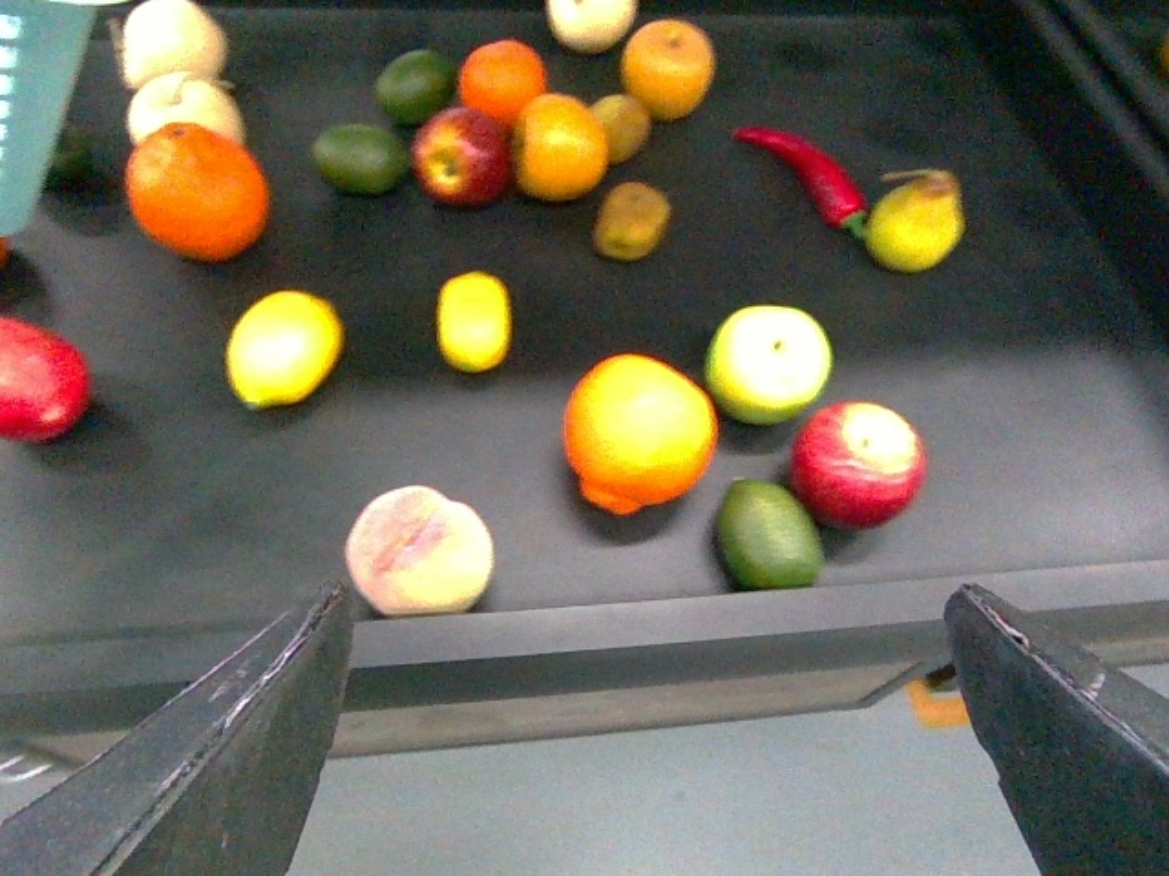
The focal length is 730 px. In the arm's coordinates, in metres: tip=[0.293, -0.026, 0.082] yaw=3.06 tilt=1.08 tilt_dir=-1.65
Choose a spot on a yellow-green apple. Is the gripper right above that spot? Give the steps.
Yellow-green apple: pixel (769, 356)
Spot straight below the gripper: (596, 822)
Error right in the image ≈ 0.110 m
Error up in the image ≈ 0.269 m
Image right, in the arm's axes = (cos(yaw), sin(yaw)) = (cos(3.06), sin(3.06)) = (-0.997, 0.082)
Image up, in the arm's axes = (-sin(yaw), cos(yaw)) = (-0.082, -0.997)
Move = error right * image right + error up * image up = 0.110 * (-0.997, 0.082) + 0.269 * (-0.082, -0.997) = (-0.132, -0.259) m
Goal = tip + move = (0.293, -0.026) + (-0.132, -0.259) = (0.161, -0.285) m
Distance to move = sqrt((-0.132)^2 + (-0.259)^2) = 0.291 m
Lined up (within 0.02 m)? 0.291 >= 0.02, so no
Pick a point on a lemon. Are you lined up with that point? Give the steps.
Lemon: pixel (285, 345)
Spot straight below the gripper: (596, 822)
Error right in the image ≈ -0.205 m
Error up in the image ≈ 0.269 m
Image right, in the arm's axes = (cos(yaw), sin(yaw)) = (cos(3.06), sin(3.06)) = (-0.997, 0.082)
Image up, in the arm's axes = (-sin(yaw), cos(yaw)) = (-0.082, -0.997)
Move = error right * image right + error up * image up = -0.205 * (-0.997, 0.082) + 0.269 * (-0.082, -0.997) = (0.182, -0.285) m
Goal = tip + move = (0.293, -0.026) + (0.182, -0.285) = (0.475, -0.311) m
Distance to move = sqrt(0.182^2 + (-0.285)^2) = 0.338 m
Lined up (within 0.02 m)? 0.338 >= 0.02, so no
